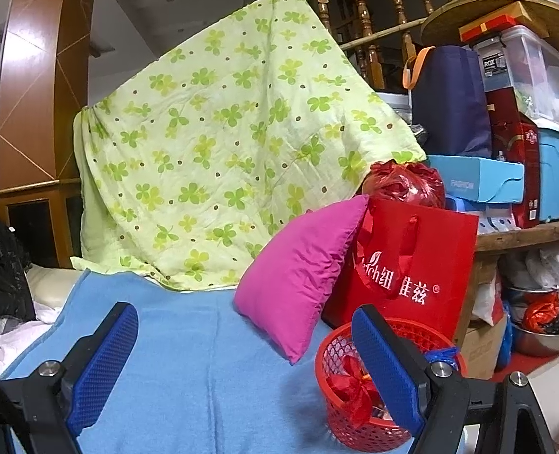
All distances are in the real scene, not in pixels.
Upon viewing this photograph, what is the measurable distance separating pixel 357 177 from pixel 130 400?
791 mm

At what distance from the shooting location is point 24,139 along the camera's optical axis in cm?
94.7

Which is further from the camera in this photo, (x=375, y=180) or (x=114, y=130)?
(x=114, y=130)

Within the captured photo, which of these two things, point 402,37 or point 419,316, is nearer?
point 419,316

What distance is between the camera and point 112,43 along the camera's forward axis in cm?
296.5

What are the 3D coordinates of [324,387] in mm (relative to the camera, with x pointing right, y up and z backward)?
(65, -212, -362)

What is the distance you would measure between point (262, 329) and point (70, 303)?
0.630 m

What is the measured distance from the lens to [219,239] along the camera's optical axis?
4.044 ft

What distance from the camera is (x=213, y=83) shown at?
4.079ft

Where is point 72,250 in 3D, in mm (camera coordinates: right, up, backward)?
(-905, -110, -1118)

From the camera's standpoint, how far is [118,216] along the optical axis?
3.653 feet

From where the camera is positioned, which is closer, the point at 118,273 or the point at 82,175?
the point at 118,273

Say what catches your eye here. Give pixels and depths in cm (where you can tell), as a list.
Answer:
- basket (356, 430)
- red wrapper (351, 390): 37.3 cm

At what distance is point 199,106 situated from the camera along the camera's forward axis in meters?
1.245

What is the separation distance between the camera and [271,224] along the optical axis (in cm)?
122.9

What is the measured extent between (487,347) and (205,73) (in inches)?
63.47

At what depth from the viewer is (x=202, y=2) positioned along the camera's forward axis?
9.326 feet

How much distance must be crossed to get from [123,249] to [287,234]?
81.4 cm
